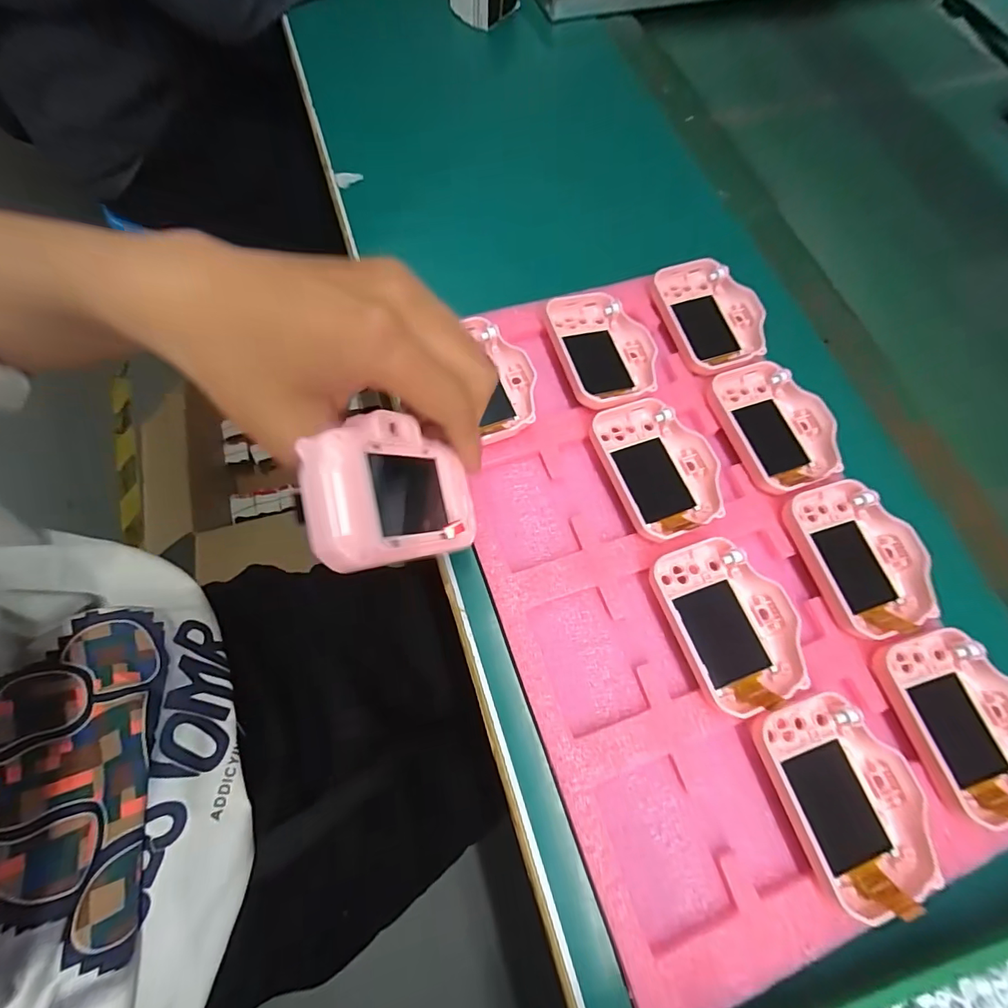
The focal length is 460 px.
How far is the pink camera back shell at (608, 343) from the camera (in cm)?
29.6
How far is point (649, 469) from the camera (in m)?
0.26
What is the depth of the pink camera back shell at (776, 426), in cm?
28.4
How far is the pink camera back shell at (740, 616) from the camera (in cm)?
24.0
